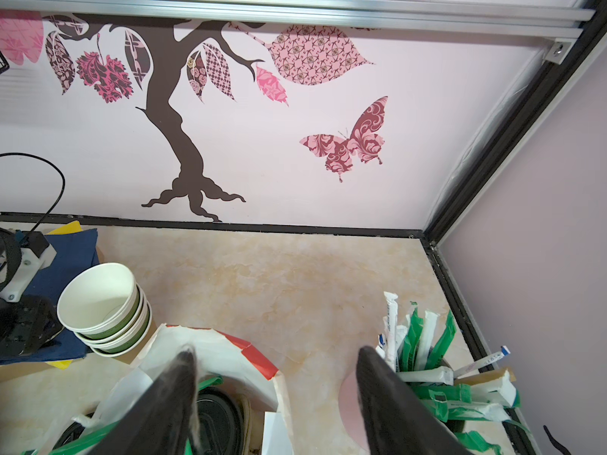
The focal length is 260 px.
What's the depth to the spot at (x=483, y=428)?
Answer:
It's about 44.2 cm away.
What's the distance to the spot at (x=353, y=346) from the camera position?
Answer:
The depth is 48.5 cm.
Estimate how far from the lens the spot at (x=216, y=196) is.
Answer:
I'd say 59.6 cm.
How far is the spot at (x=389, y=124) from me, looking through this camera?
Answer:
The depth is 51.6 cm.
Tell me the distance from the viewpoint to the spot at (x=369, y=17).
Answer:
The depth is 34.3 cm.
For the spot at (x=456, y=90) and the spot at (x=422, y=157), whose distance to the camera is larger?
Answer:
It would be the spot at (x=422, y=157).
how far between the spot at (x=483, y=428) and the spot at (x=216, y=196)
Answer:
Estimated: 62.4 cm.
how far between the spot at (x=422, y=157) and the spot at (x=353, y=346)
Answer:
That's roughly 39.4 cm.
